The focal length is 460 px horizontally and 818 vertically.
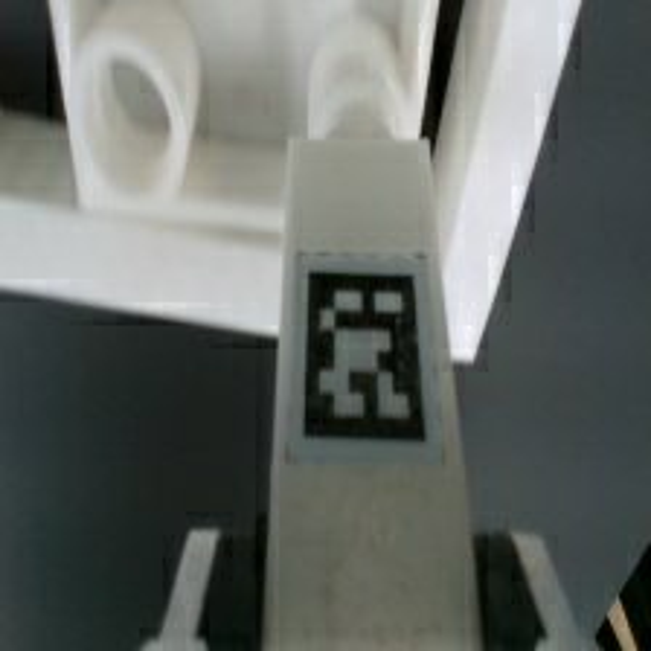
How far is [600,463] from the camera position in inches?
9.70

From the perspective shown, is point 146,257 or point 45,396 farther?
point 45,396

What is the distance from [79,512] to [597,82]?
26.0cm

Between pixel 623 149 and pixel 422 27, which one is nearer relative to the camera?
pixel 422 27

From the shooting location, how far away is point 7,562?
0.821ft

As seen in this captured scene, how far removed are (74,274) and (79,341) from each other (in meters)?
0.05

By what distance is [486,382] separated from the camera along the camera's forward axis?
0.721 ft

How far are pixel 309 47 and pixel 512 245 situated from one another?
97mm

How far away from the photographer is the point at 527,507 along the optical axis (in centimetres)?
25.7

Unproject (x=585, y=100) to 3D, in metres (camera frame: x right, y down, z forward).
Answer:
(0.094, -0.045, 0.169)

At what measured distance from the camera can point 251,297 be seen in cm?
16.3

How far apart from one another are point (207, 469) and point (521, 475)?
165mm

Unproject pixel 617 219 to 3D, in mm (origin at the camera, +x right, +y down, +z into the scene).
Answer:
(118, -23, 189)

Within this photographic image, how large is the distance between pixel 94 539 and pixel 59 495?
0.078 ft

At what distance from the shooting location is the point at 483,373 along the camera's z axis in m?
0.22

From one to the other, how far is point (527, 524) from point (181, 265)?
0.685ft

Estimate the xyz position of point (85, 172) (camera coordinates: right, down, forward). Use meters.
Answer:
(-0.076, -0.026, 0.143)

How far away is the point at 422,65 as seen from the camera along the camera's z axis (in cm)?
13.6

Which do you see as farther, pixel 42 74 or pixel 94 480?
pixel 94 480

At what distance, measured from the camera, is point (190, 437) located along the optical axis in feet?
0.73

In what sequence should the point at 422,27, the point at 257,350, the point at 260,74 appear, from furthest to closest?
1. the point at 257,350
2. the point at 260,74
3. the point at 422,27

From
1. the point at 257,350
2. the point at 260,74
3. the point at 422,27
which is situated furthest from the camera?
the point at 257,350

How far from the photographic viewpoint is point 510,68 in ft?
0.44
